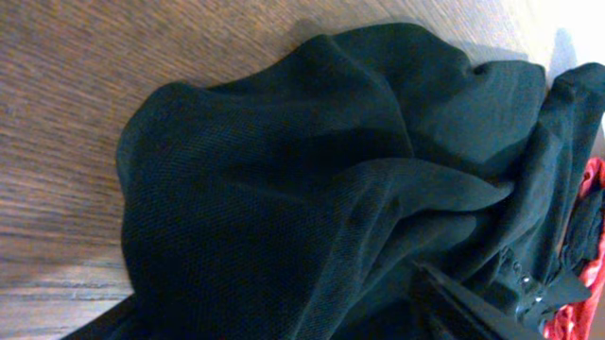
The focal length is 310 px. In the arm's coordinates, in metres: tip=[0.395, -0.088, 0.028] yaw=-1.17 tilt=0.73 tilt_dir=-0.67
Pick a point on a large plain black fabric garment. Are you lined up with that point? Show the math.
Large plain black fabric garment: pixel (350, 183)
Spot straight below the gripper: (300, 279)
Gap right in the image ≈ 0.024 m
Gap up in the image ≈ 0.027 m
Image right, in the arm's axes = (cos(yaw), sin(yaw)) = (cos(-1.17), sin(-1.17)) = (0.390, -0.921)
Image up, in the arm's axes = (-sin(yaw), cos(yaw)) = (0.921, 0.390)
Move = gap right · image right + gap up · image up = 0.024 · (0.390, -0.921) + 0.027 · (0.921, 0.390) = (0.034, -0.012) m
Target = tip + move = (0.395, -0.088) + (0.034, -0.012) = (0.429, -0.100) m
Length of the move = √(0.034² + (-0.012)²) = 0.036 m
Lined up (within 0.02 m)? 0.036 ≥ 0.02, so no
